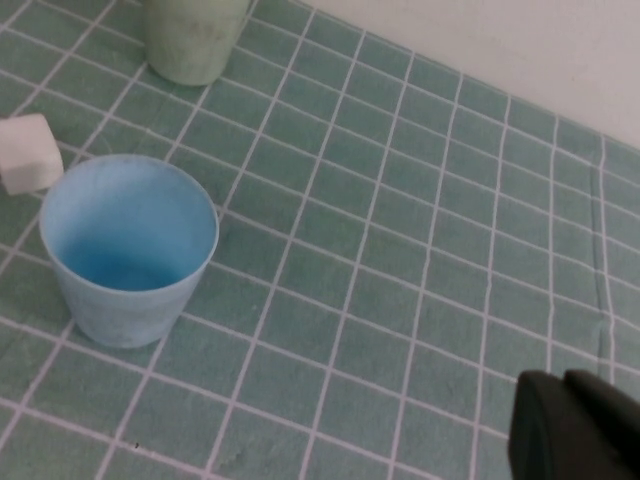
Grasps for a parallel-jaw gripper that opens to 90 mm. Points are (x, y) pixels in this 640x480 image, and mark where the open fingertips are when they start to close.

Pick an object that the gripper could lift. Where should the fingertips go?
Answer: [[30, 241], [220, 261]]

